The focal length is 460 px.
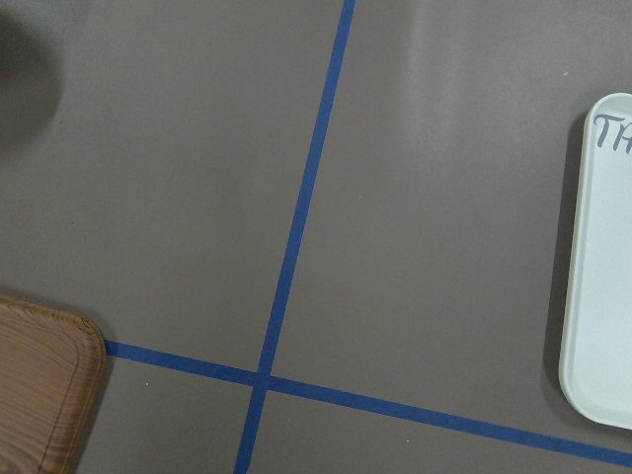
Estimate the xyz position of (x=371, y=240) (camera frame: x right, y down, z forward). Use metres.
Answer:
(0.043, 0.001, 0.357)

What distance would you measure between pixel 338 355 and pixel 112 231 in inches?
7.58

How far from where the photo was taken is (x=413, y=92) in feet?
1.257

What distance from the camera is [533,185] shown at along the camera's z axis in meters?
0.374

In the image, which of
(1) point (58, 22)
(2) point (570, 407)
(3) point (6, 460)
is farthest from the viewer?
(1) point (58, 22)

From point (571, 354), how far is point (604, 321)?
39 millimetres

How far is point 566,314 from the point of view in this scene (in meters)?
0.352

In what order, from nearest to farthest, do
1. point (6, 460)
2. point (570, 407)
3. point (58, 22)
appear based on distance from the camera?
1. point (6, 460)
2. point (570, 407)
3. point (58, 22)

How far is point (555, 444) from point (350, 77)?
1.067 ft

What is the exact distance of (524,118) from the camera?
0.385m

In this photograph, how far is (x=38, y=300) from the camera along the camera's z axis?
0.331m

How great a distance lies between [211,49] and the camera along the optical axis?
0.377 m

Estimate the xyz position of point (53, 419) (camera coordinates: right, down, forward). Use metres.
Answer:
(-0.174, 0.119, 0.304)

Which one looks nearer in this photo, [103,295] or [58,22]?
[103,295]

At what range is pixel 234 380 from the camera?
330 mm

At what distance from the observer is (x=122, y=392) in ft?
1.061

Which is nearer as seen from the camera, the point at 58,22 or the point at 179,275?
the point at 179,275

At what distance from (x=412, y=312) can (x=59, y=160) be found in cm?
29.3

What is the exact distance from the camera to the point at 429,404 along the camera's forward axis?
337mm

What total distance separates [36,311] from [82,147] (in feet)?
0.417

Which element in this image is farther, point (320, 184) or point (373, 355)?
point (320, 184)

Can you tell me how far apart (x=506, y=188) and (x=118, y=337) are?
320 mm

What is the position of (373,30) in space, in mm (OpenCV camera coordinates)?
(49, -179, 391)
